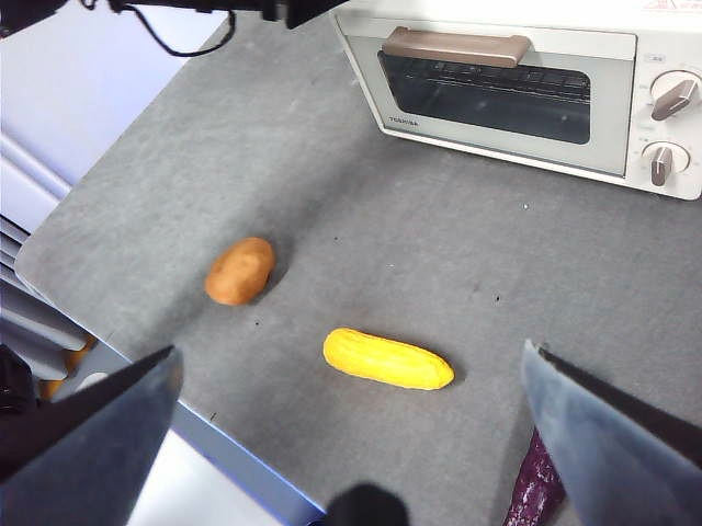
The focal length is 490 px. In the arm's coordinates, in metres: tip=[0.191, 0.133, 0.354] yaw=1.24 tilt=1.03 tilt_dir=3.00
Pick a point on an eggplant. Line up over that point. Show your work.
Eggplant: pixel (536, 489)
Going straight down, the gripper lands: below the picture
Offset right in the picture ≈ 0.047 m
Offset up in the picture ≈ 0.026 m
Picture right, in the arm's axes = (cos(yaw), sin(yaw)) = (cos(1.24), sin(1.24)) = (0.325, 0.946)
Picture up, in the arm's axes = (-sin(yaw), cos(yaw)) = (-0.946, 0.325)
Move = offset right · picture right + offset up · picture up = 0.047 · (0.325, 0.946) + 0.026 · (-0.946, 0.325) = (-0.009, 0.053) m
Target = tip + move = (0.191, 0.133) + (-0.009, 0.053) = (0.182, 0.186) m
Length of the move = √((-0.009)² + 0.053²) = 0.054 m
Lined up to begin with (within 0.02 m)? 0.054 ≥ 0.02, so no
